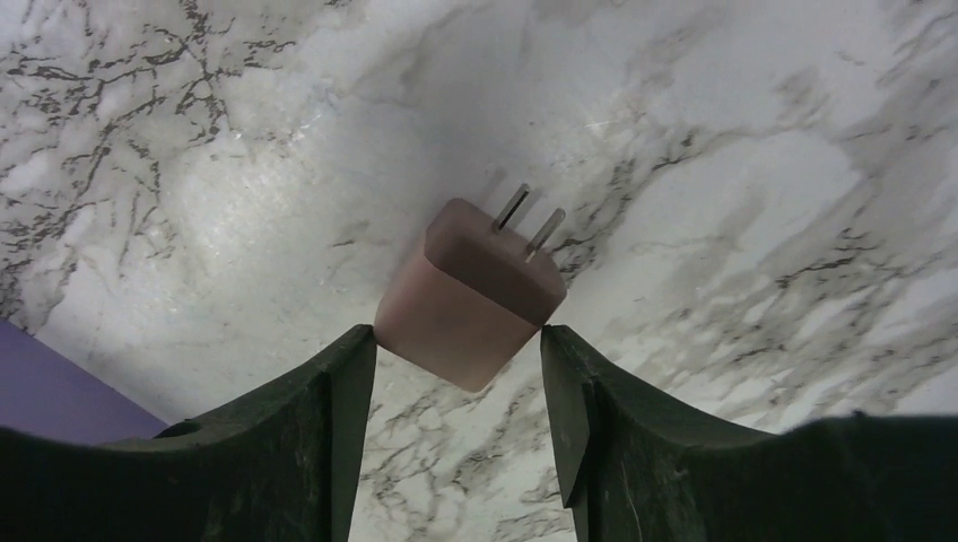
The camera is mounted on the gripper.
Is the brown plug located at 473,296 less than 34 millimetres from the gripper's fingertips? (Y/N)
Answer:
Y
